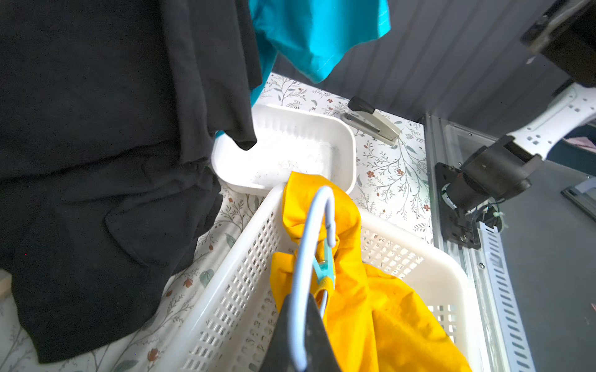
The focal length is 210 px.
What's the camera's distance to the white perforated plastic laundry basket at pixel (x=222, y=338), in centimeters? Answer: 22
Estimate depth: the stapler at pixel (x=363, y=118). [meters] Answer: 0.53
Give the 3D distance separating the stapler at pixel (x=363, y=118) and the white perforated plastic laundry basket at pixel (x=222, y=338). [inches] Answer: 20
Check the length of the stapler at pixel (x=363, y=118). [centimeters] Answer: 14
